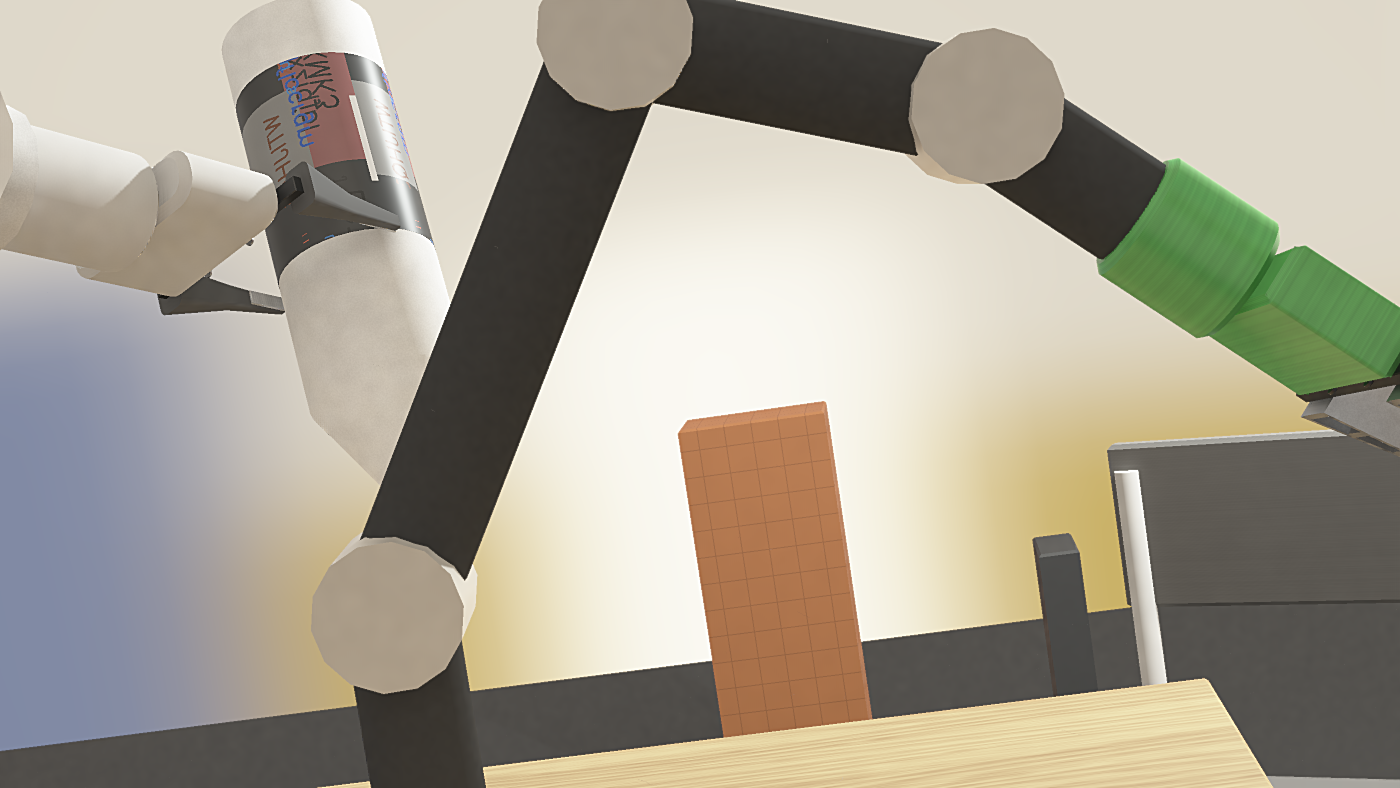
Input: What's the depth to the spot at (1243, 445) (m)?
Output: 2.31
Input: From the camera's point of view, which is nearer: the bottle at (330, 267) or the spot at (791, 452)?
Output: bottle at (330, 267)
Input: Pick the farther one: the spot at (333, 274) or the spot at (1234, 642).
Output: spot at (1234, 642)
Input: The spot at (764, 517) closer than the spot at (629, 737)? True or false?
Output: True.
